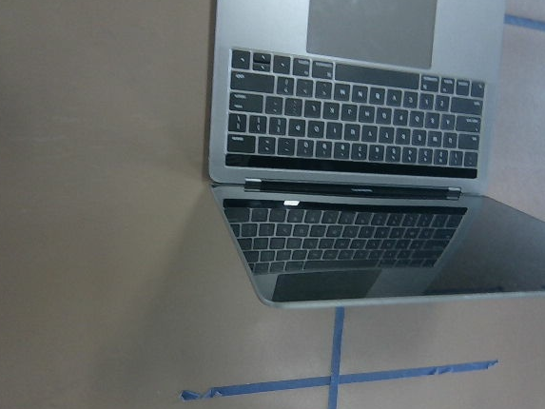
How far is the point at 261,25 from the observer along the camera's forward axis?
399mm

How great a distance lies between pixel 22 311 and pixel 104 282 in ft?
0.226

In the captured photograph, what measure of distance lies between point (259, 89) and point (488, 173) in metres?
0.278

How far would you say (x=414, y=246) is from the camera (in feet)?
1.045

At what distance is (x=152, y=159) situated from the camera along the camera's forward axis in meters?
0.392

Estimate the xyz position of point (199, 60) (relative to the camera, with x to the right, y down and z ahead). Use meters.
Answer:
(-0.065, -0.128, 0.395)

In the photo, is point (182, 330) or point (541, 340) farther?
point (541, 340)

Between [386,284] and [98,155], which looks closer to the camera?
[386,284]

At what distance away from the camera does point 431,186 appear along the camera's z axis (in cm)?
46.6

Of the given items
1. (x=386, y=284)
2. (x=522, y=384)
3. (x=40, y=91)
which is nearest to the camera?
(x=386, y=284)

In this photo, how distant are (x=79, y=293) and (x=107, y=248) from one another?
1.78 inches

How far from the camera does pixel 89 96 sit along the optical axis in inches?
14.70

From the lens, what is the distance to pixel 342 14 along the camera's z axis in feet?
1.380

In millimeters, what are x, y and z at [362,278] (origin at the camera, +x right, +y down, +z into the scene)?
(52, 43, 255)

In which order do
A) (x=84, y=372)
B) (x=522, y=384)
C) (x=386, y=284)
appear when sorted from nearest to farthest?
(x=386, y=284), (x=84, y=372), (x=522, y=384)

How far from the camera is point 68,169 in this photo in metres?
0.374

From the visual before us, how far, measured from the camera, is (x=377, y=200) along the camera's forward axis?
1.410 ft

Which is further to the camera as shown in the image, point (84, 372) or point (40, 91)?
point (84, 372)

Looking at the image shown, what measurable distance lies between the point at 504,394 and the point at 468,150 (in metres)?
0.305

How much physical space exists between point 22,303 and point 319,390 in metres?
0.296

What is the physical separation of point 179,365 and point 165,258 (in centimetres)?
10.5

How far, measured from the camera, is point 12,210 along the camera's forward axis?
36.5 centimetres

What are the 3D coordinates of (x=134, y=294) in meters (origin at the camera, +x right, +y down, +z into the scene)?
(-0.124, 0.081, 0.399)
